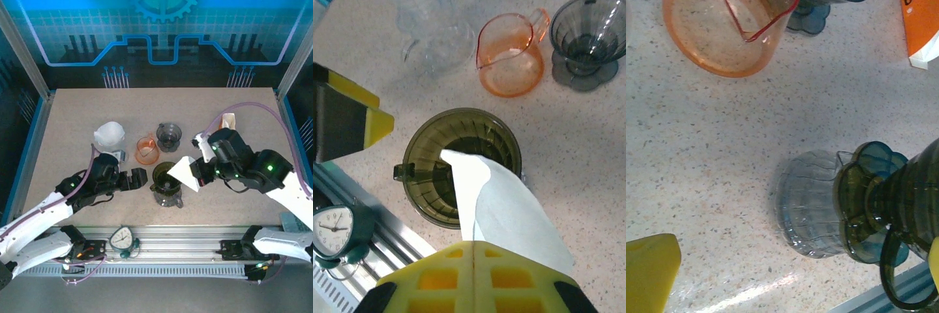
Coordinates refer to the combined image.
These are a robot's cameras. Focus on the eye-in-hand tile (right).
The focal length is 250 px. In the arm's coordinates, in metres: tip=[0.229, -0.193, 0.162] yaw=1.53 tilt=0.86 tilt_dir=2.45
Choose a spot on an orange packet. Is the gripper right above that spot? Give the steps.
Orange packet: pixel (930, 26)
Going straight down, the gripper lands at: (702, 221)
Gap right in the picture: about 0.302 m
Gap up in the picture: about 0.283 m
Picture right, in the arm's axes = (cos(yaw), sin(yaw)) = (cos(1.53), sin(1.53)) = (0.041, 0.999)
Picture up, in the arm's axes = (-sin(yaw), cos(yaw)) = (-0.999, 0.041)
Move = gap right * picture right + gap up * picture up = 0.302 * (0.041, 0.999) + 0.283 * (-0.999, 0.041) = (-0.270, 0.313) m
Goal = tip + move = (0.229, -0.193) + (-0.270, 0.313) = (-0.041, 0.120) m
Distance to move = sqrt((-0.270)^2 + 0.313^2) = 0.413 m
Lined up (within 0.02 m)? 0.413 >= 0.02, so no
